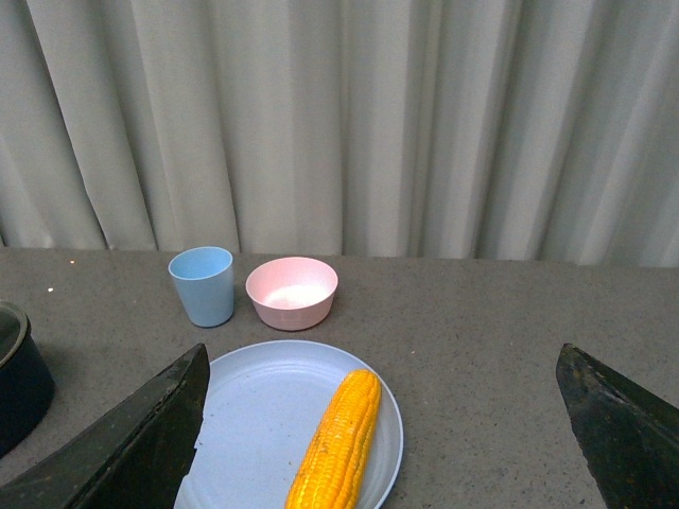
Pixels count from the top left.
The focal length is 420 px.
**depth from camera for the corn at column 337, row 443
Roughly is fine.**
Approx. 13 in

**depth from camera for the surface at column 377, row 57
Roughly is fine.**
Approx. 22 in

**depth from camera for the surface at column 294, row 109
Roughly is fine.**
Approx. 23 in

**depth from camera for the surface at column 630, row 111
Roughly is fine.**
Approx. 22 in

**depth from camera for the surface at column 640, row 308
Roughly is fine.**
Approx. 23 in

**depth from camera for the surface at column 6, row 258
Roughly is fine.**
Approx. 28 in

